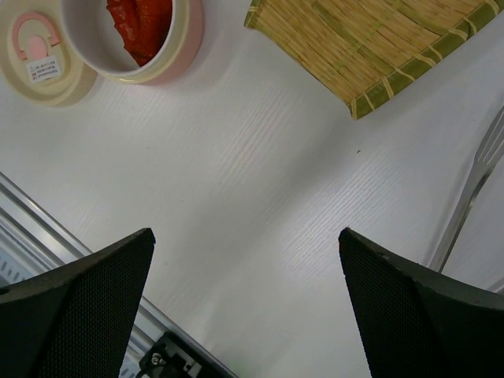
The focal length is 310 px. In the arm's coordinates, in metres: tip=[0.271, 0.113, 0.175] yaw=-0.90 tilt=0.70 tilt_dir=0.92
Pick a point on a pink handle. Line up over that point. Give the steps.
Pink handle: at (27, 16)
Going straight down, the gripper lands at: (280, 180)
Offset right in the picture ≈ -0.261 m
Offset up in the picture ≈ 0.161 m
Picture right, in the arm's axes = (cos(yaw), sin(yaw)) = (cos(-0.90), sin(-0.90)) = (0.622, -0.783)
Picture up, in the arm's axes = (-sin(yaw), cos(yaw)) = (0.783, 0.622)
Move = offset right × picture right + offset up × picture up = -0.261 × (0.622, -0.783) + 0.161 × (0.783, 0.622) = (-0.036, 0.305) m
Goal = tip + move = (0.271, 0.113) + (-0.036, 0.305) = (0.235, 0.418) m
Distance to move = √((-0.036)² + 0.305²) = 0.307 m
Lined up before the move (within 0.02 m)? 0.307 ≥ 0.02, so no
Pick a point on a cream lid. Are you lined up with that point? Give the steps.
Cream lid: at (41, 67)
Going straight down, the gripper lands at: (280, 180)
Offset right in the picture ≈ -0.250 m
Offset up in the picture ≈ 0.111 m
Picture right, in the arm's axes = (cos(yaw), sin(yaw)) = (cos(-0.90), sin(-0.90)) = (0.622, -0.783)
Picture up, in the arm's axes = (-sin(yaw), cos(yaw)) = (0.783, 0.622)
Move = offset right × picture right + offset up × picture up = -0.250 × (0.622, -0.783) + 0.111 × (0.783, 0.622) = (-0.069, 0.265) m
Goal = tip + move = (0.271, 0.113) + (-0.069, 0.265) = (0.202, 0.378) m
Distance to move = √((-0.069)² + 0.265²) = 0.274 m
Lined up (within 0.02 m)? 0.274 ≥ 0.02, so no
